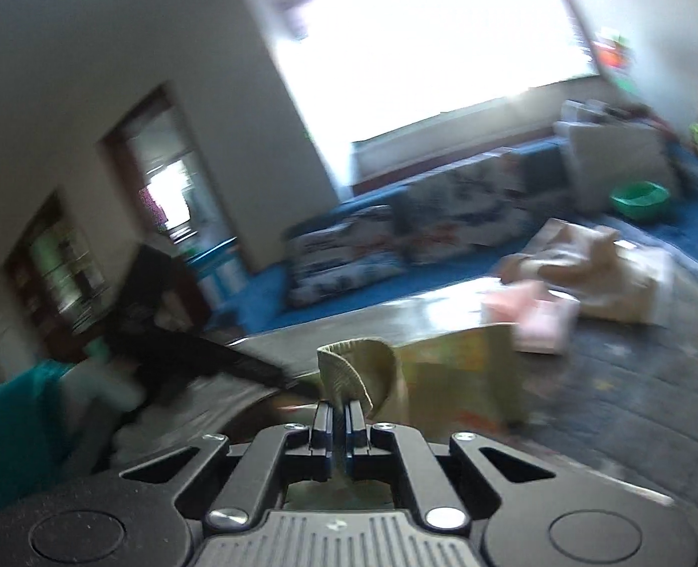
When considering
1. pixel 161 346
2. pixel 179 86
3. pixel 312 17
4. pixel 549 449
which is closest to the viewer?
pixel 161 346

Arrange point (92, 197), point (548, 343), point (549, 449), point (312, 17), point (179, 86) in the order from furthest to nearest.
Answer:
1. point (92, 197)
2. point (312, 17)
3. point (179, 86)
4. point (548, 343)
5. point (549, 449)

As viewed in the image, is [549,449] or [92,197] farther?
[92,197]

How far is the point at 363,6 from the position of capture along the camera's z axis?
7.516 feet

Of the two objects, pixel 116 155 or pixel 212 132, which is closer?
pixel 212 132

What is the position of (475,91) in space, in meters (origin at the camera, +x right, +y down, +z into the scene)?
(0.948, -1.452, 2.394)

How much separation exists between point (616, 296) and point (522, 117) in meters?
2.375

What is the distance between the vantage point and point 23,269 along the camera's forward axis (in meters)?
3.437

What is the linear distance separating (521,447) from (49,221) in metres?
4.415

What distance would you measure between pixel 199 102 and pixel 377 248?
155.1 centimetres

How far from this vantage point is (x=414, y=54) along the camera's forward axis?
2391mm

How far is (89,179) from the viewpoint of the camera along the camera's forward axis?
262.4cm

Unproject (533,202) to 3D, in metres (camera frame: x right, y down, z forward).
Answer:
(0.950, -0.435, 1.714)

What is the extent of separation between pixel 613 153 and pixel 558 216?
475 millimetres

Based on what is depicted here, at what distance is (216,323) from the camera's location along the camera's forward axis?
5.595ft

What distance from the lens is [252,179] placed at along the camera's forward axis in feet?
7.470

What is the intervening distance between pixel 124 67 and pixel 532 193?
2.986 m

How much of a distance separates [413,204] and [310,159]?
708 millimetres

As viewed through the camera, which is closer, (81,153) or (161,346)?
(161,346)

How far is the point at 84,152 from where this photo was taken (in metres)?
2.539

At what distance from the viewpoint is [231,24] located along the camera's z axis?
1869 millimetres

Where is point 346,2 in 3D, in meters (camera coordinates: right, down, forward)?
(0.001, -2.234, 2.297)

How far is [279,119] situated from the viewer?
2084mm
